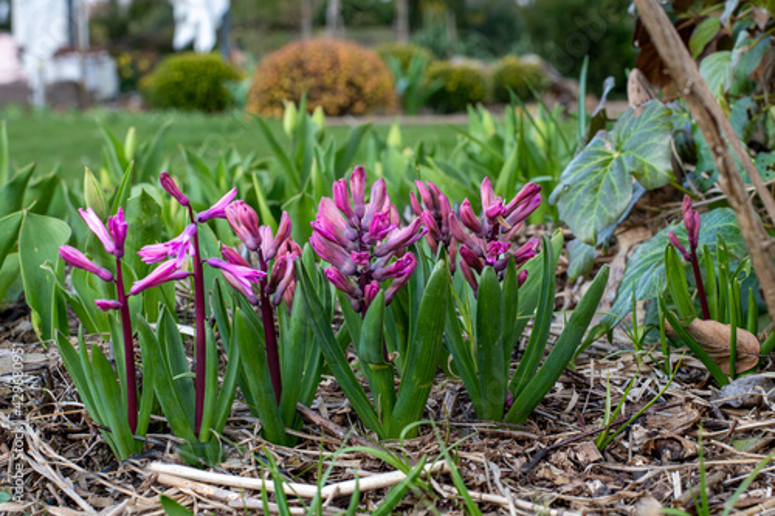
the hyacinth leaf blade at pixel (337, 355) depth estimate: 867mm
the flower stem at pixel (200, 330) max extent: 178mm
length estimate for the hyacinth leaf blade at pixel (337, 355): 154mm
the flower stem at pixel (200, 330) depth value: 856mm
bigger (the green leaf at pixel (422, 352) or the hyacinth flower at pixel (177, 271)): the hyacinth flower
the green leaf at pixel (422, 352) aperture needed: 22mm
